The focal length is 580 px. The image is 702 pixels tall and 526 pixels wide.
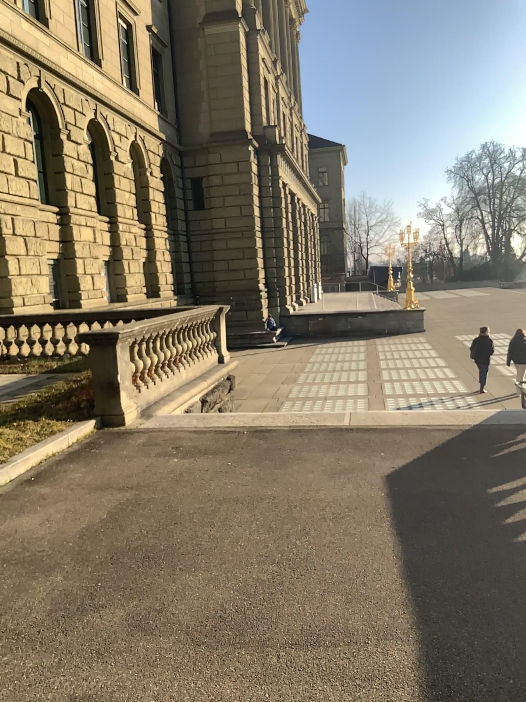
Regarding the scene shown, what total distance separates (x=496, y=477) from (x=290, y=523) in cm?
162

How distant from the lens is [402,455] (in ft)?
15.9

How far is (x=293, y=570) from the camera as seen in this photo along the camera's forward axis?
307 cm

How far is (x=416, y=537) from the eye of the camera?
3365mm

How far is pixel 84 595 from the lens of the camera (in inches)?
115

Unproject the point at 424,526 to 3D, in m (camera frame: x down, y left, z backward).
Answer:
(1.10, -0.98, -3.50)

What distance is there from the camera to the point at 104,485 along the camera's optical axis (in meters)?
4.44

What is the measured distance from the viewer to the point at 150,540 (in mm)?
3504

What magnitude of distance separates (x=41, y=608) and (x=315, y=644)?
1.34 meters

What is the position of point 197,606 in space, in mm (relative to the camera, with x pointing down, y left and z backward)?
(1249, 307, -2779)

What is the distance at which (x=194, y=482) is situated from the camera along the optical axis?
444cm

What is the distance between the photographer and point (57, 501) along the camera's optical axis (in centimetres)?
416

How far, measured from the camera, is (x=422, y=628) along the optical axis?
8.29ft

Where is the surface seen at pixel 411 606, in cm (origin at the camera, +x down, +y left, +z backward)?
(121, -69, -269)

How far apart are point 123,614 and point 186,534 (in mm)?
853
